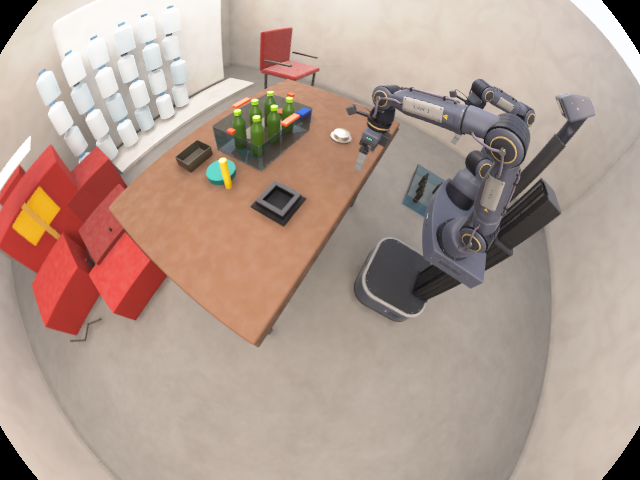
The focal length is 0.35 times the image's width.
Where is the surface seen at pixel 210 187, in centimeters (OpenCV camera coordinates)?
(-40.5, -19.4, 74.1)

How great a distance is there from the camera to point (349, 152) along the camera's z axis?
93.5 centimetres

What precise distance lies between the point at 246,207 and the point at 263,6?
387.9cm

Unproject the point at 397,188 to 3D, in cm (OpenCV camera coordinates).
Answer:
(76.7, -51.0, 207.8)

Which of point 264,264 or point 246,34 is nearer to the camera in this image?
point 264,264

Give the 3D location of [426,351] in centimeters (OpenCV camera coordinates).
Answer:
(78.6, 82.3, 137.5)

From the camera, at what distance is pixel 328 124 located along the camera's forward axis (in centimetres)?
102.3

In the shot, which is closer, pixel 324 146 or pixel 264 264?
pixel 264 264

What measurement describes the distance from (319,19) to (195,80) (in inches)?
79.10

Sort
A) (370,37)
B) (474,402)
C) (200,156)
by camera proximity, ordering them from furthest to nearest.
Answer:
(370,37) → (474,402) → (200,156)

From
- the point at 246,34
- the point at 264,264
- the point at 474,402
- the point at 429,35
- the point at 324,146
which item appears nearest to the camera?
the point at 264,264

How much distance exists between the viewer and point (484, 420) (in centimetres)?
108.9

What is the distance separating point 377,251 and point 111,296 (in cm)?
178.7

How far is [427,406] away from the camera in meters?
1.17

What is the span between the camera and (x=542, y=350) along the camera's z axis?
4.692 ft

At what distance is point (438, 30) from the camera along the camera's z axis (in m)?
1.53

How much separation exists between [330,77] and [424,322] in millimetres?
3454

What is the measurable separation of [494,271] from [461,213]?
5.313 ft

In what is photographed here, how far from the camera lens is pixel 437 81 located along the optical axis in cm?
209.2

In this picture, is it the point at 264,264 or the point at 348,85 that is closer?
the point at 264,264

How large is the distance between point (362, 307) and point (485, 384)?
4.569 ft

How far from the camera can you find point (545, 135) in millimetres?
1614

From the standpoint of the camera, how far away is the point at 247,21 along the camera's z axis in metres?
2.35
